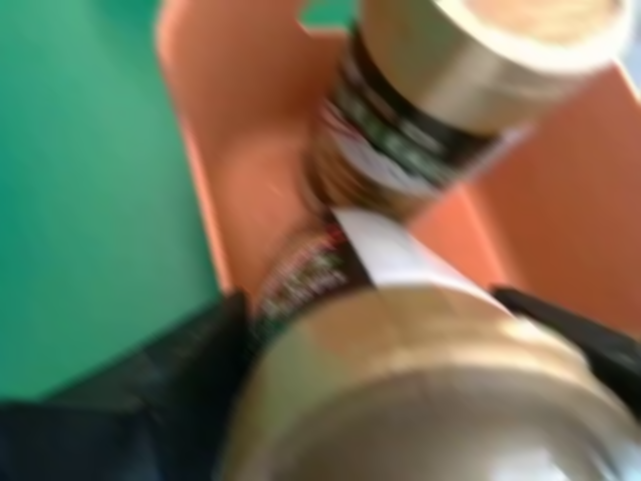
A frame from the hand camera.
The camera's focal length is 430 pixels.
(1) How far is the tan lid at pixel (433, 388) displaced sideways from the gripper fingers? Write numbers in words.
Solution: three millimetres right
